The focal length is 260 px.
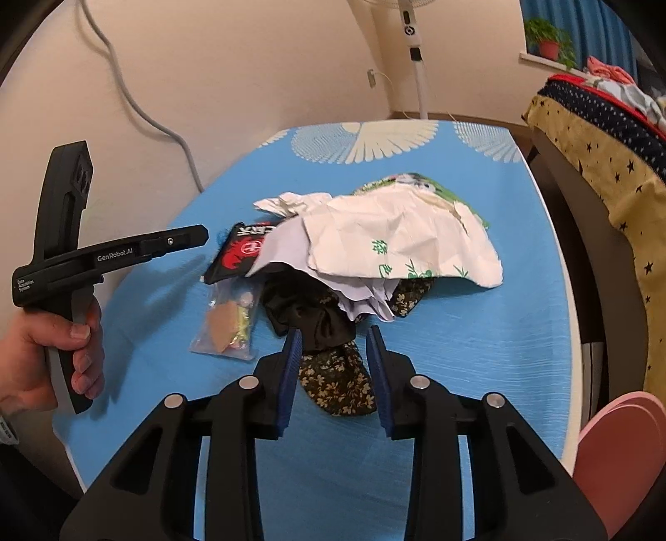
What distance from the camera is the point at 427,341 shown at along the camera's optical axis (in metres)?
0.146

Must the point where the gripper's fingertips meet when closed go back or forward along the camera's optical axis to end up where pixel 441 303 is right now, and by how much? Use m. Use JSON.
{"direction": "forward", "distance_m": 0.031}

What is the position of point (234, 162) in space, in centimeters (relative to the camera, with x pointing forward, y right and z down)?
(40.9, -17.7, -20.2)

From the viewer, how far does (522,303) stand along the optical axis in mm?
138

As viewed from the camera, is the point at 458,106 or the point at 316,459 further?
the point at 458,106

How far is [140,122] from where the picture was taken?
226mm

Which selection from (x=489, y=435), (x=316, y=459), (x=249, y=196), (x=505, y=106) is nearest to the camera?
(x=489, y=435)

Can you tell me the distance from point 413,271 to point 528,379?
9.9 cm

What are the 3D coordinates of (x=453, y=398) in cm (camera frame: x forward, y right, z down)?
(6.5, 3.7, 3.8)

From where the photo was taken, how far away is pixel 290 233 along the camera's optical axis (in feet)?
0.455

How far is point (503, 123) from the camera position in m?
0.967

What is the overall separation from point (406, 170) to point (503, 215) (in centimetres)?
12.8

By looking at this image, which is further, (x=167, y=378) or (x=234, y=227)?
(x=234, y=227)

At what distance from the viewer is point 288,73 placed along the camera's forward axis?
18.19 inches

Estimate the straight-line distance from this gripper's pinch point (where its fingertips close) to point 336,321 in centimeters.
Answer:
1.7

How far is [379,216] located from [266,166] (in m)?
0.293

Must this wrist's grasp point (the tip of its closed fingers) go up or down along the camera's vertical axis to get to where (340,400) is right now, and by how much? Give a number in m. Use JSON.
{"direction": "down", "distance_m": 0.035}

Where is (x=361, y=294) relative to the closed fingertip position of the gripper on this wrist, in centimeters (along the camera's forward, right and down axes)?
(0.3, 1.4, -2.6)

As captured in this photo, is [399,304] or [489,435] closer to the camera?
[489,435]

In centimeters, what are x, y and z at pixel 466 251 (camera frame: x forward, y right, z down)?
(15.4, 8.9, -1.5)

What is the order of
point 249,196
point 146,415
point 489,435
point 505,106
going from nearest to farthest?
point 489,435, point 146,415, point 249,196, point 505,106

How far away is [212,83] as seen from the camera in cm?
30.6

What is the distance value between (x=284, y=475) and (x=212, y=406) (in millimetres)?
85

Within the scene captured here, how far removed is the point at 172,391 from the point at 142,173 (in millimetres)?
284

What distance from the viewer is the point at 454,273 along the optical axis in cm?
14.3

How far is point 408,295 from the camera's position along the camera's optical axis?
16.1cm

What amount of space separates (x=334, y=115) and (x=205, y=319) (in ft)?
2.413
